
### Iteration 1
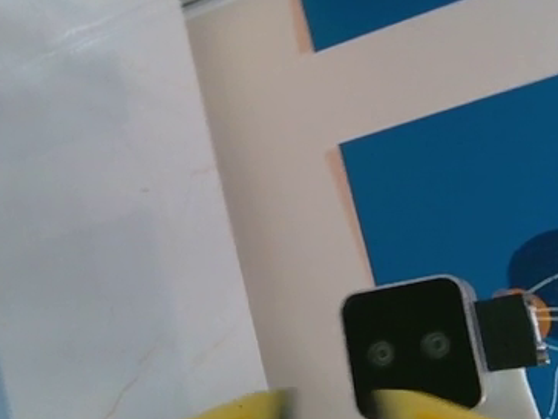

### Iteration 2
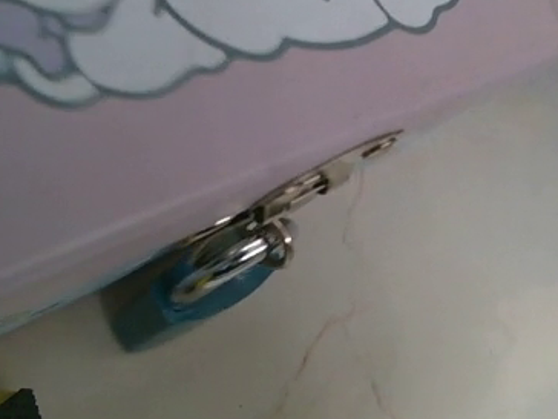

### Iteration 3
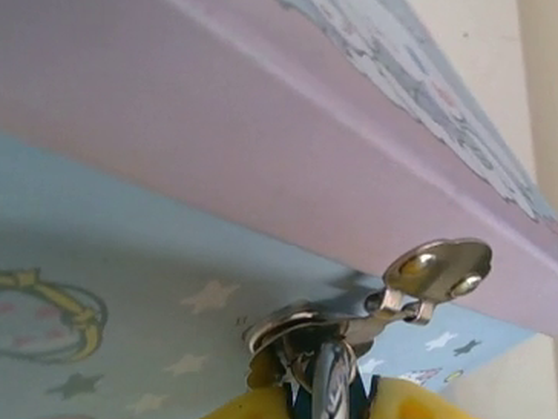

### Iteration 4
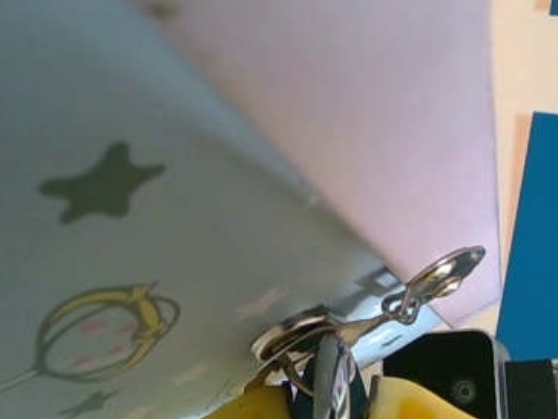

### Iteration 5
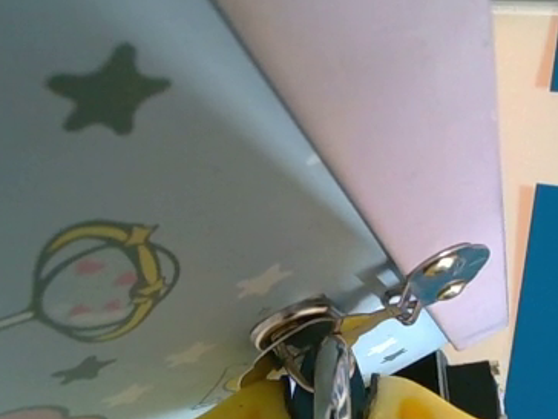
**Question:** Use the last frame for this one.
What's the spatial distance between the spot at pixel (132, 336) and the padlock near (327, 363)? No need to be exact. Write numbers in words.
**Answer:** twenty-four millimetres

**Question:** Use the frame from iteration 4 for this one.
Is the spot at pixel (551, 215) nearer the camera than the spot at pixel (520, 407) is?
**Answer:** no

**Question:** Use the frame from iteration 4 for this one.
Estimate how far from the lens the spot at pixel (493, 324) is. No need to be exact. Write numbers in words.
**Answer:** six hundred six millimetres

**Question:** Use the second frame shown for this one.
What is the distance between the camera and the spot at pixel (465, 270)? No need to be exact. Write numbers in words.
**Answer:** one hundred sixty-four millimetres

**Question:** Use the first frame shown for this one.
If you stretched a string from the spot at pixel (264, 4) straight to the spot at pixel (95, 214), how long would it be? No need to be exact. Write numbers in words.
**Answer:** three hundred eighty-four millimetres

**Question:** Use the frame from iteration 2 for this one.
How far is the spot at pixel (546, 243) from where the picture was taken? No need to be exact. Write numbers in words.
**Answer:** one hundred eighty-four millimetres

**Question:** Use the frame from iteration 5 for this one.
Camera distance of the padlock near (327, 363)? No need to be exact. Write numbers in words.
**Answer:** seventy-five millimetres

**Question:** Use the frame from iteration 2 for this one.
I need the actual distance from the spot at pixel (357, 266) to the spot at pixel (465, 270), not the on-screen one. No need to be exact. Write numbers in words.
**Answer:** thirty-six millimetres

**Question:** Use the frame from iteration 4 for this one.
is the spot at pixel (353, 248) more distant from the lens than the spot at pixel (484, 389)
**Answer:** no

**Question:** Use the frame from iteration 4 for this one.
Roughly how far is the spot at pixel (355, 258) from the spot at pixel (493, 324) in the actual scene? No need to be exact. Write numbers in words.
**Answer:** five hundred eighty millimetres

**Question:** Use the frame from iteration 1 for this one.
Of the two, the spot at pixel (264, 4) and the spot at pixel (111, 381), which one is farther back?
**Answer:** the spot at pixel (264, 4)

